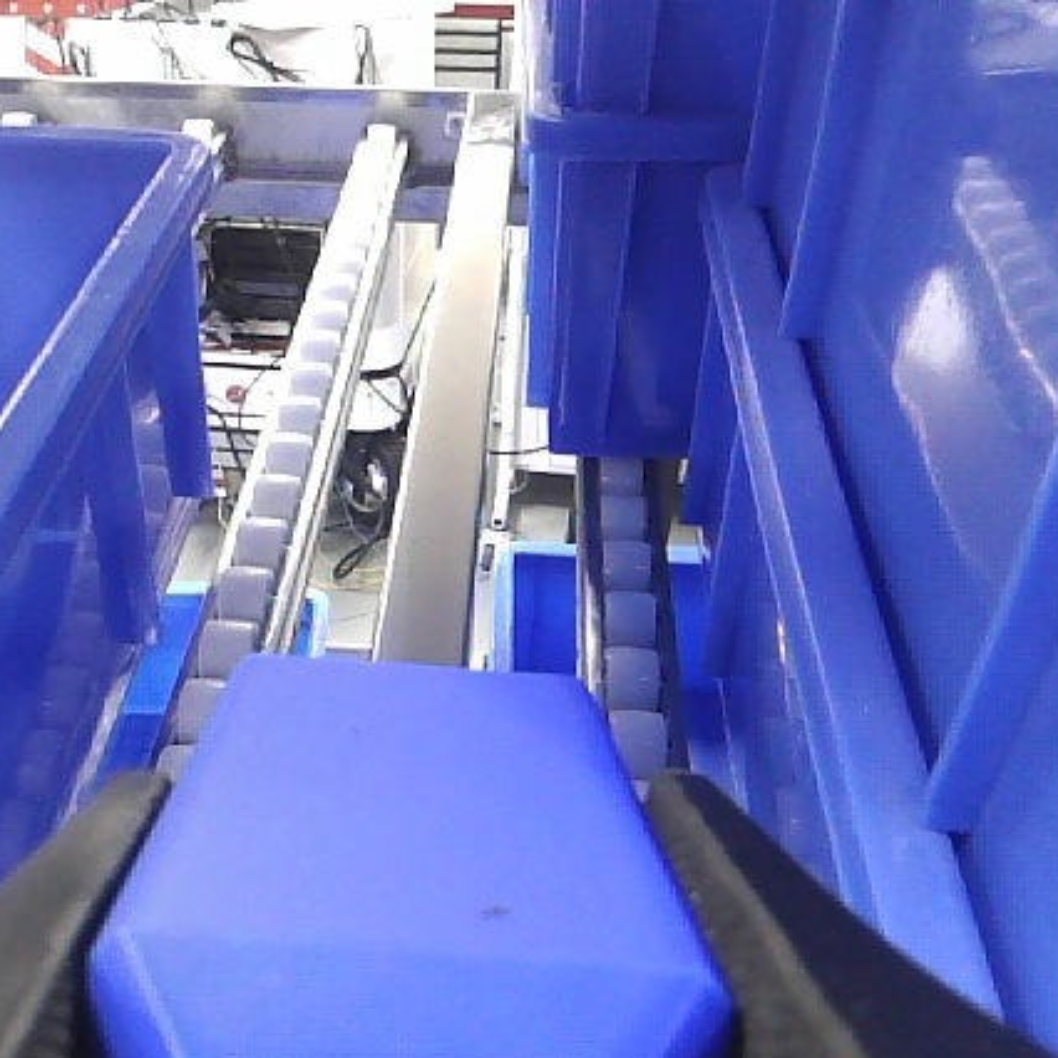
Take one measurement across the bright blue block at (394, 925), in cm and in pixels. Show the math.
True size ~ 4.0 cm
Edges: (108, 925), (691, 925)
Size in the image = 691 - 108 = 583 px
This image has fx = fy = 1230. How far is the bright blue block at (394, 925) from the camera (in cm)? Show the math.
Depth = focal length * true size / size in the image = 1230 * 4.0 / 583 = 8.4 cm
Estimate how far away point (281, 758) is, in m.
0.11
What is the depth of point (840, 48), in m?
0.35
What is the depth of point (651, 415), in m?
0.59
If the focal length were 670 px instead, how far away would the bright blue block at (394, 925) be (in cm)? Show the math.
Depth = focal length * true size / size in the image = 670 * 4.0 / 583 = 4.6 cm
